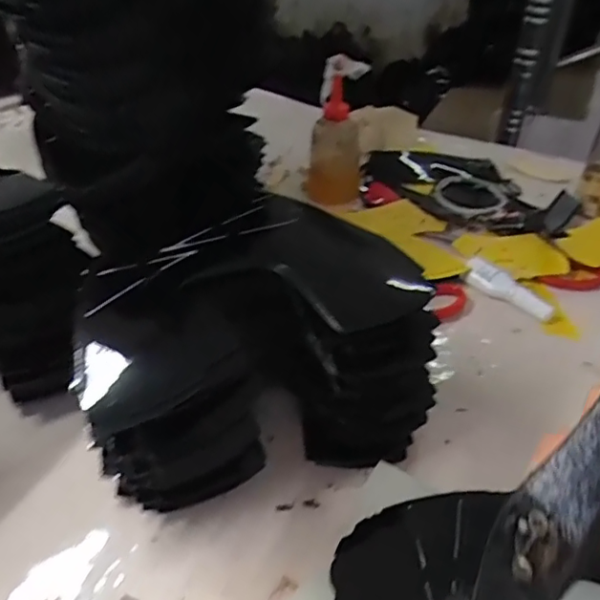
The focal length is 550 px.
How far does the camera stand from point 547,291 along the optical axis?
0.540 metres

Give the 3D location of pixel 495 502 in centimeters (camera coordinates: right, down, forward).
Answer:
(12.3, 12.7, 34.8)

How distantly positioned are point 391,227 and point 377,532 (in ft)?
1.196

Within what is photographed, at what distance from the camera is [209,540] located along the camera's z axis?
34.3 cm

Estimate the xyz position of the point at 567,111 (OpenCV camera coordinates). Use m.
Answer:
(0.751, -0.531, 1.554)

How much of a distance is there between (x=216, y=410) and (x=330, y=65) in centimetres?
44.7

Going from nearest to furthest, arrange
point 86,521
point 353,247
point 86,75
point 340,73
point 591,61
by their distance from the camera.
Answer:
point 86,521 < point 86,75 < point 353,247 < point 340,73 < point 591,61

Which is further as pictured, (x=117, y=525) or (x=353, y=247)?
(x=353, y=247)

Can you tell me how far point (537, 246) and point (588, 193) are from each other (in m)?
0.160

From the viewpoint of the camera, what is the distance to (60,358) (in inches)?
15.15

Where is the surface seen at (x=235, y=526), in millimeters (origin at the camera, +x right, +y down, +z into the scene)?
(-41, 144, 350)

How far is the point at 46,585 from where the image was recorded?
0.319 meters

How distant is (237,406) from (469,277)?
0.312 m

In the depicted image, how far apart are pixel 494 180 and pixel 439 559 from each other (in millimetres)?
535

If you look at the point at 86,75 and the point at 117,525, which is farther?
the point at 86,75

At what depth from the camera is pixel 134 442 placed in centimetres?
29.5

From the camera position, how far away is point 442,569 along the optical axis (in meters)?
0.309

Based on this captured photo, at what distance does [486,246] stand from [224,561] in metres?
0.411

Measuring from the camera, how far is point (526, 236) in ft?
1.925

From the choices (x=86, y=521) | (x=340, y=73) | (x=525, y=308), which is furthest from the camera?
(x=340, y=73)

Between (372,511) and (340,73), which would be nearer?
(372,511)

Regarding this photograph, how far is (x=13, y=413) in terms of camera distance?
1.349 feet

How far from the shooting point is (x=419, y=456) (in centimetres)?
39.6
